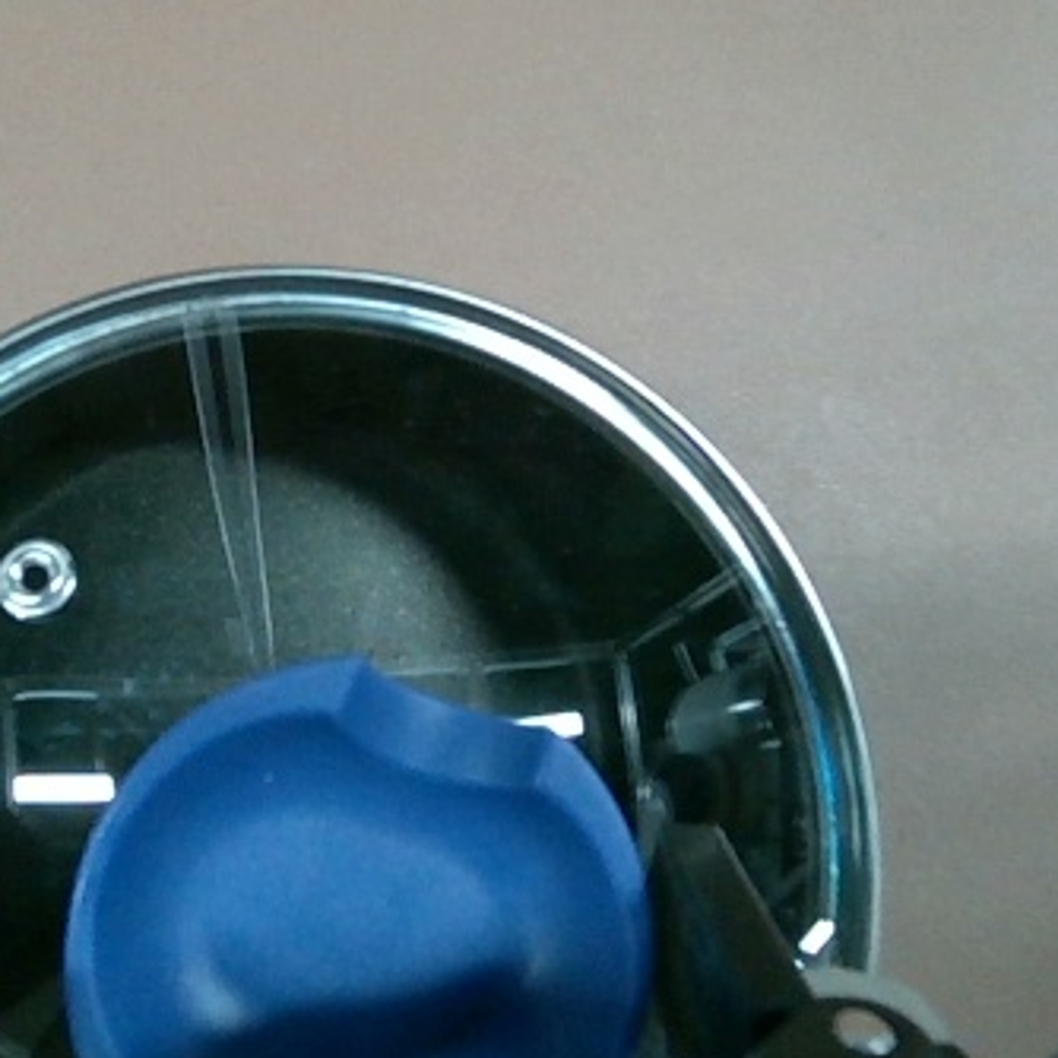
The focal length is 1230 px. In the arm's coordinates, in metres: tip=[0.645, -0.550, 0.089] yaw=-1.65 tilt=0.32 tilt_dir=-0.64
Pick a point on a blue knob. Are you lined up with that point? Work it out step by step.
Blue knob: pixel (359, 929)
Where the gripper would land: (293, 892)
Error right in the picture ≈ 0.003 m
Error up in the picture ≈ 0.003 m
Picture right, in the arm's axes = (cos(yaw), sin(yaw)) = (cos(-1.65), sin(-1.65)) = (-0.079, -0.997)
Picture up, in the arm's axes = (-sin(yaw), cos(yaw)) = (0.997, -0.079)
Move = error right × picture right + error up × picture up = 0.003 × (-0.079, -0.997) + 0.003 × (0.997, -0.079) = (0.003, -0.003) m
New position = tip + move = (0.645, -0.550) + (0.003, -0.003) = (0.648, -0.553) m
Distance to move = √(0.003² + (-0.003)²) = 0.004 m
Lined up (within 0.02 m)? 0.004 < 0.02, so yes
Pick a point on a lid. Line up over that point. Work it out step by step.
Lid: pixel (394, 476)
Where the gripper would land: (293, 892)
Error right in the picture ≈ 0.028 m
Error up in the picture ≈ 0.065 m
Picture right, in the arm's axes = (cos(yaw), sin(yaw)) = (cos(-1.65), sin(-1.65)) = (-0.079, -0.997)
Picture up, in the arm's axes = (-sin(yaw), cos(yaw)) = (0.997, -0.079)
Move = error right × picture right + error up × picture up = 0.028 × (-0.079, -0.997) + 0.065 × (0.997, -0.079) = (0.063, -0.033) m
New position = tip + move = (0.645, -0.550) + (0.063, -0.033) = (0.708, -0.583) m
Distance to move = √(0.063² + (-0.033)²) = 0.071 m
Lined up before moving (within 0.02 m)? 0.071 ≥ 0.02, so no
